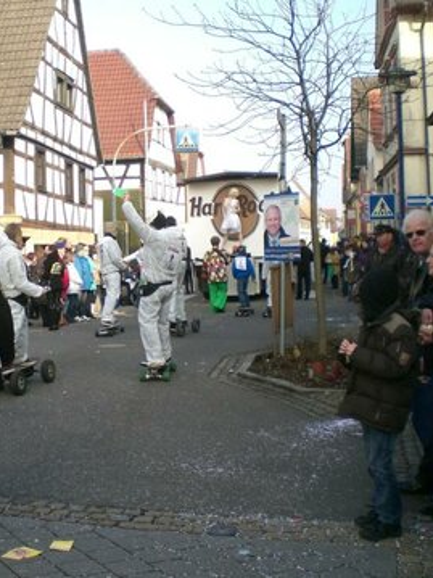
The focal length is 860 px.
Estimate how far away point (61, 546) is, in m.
4.883
